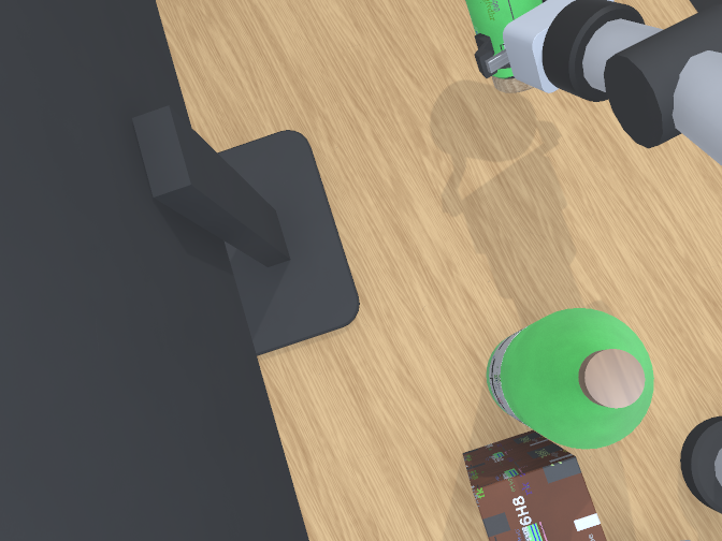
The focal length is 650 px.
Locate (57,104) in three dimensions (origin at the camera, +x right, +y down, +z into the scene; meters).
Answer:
(-0.148, -0.081, 0.323)

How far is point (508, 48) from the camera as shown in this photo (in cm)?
53.8

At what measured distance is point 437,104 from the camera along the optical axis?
68.7 centimetres

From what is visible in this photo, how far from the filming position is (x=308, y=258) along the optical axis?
668 millimetres

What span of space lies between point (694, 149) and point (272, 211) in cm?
43.2

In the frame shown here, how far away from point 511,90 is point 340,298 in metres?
0.263

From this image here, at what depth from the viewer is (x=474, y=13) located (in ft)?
1.891

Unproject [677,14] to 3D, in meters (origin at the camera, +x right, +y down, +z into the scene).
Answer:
(0.332, -0.269, 0.671)

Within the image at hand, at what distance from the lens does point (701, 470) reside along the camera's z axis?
1.863ft

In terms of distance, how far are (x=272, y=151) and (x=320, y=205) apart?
0.261 feet

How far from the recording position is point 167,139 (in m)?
0.412

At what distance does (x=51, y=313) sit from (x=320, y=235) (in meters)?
0.425

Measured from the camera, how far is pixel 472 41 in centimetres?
69.4

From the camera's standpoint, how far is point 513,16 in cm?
56.2

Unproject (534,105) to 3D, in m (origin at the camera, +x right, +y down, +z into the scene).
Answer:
(0.182, -0.173, 0.674)

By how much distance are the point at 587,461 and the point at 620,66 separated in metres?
0.374

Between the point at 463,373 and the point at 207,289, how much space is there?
29.1 centimetres

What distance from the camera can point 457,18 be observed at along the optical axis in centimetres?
70.0
